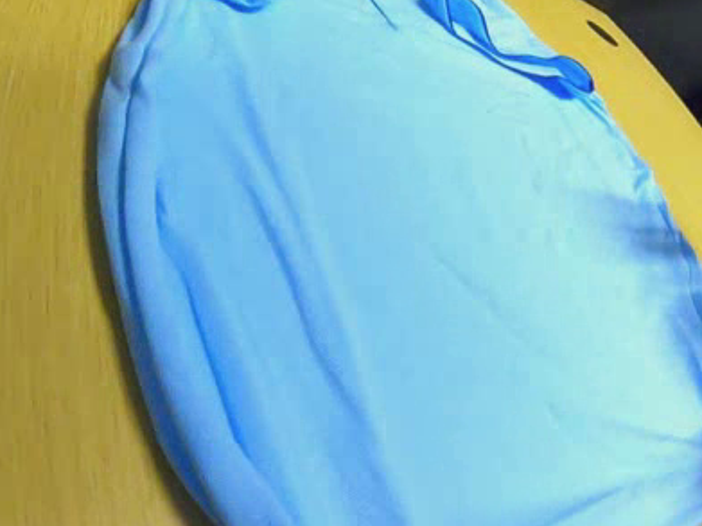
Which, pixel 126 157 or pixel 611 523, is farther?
pixel 611 523

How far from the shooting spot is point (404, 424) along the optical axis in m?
0.177

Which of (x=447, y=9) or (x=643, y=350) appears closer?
(x=643, y=350)

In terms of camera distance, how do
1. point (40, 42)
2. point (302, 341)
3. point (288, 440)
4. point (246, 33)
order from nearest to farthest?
1. point (288, 440)
2. point (302, 341)
3. point (40, 42)
4. point (246, 33)

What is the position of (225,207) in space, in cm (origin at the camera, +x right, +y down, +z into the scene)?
(-4.1, -2.2, 18.9)

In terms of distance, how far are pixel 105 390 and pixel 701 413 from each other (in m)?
0.304

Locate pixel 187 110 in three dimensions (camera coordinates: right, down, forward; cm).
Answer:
(-6.0, -6.7, 20.7)

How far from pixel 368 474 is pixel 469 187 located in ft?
0.529

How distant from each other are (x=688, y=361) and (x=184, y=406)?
28.9 cm

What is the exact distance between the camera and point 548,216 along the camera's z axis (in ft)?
0.952

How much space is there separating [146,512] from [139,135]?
0.135 metres

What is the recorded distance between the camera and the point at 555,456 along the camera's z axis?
203 millimetres

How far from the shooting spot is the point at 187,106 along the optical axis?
208mm

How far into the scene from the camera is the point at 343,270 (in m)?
0.199

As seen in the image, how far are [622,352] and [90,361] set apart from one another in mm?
237

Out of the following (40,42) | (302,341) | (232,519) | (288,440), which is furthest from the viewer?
(40,42)

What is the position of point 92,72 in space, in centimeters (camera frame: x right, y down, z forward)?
(-9.8, -8.9, 20.1)

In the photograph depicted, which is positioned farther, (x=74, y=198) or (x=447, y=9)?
(x=447, y=9)

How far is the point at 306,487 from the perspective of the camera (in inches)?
5.81

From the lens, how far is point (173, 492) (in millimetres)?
131

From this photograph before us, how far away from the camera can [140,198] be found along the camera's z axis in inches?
6.66

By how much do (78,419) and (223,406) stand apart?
38 millimetres

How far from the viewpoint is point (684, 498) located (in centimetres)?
23.4
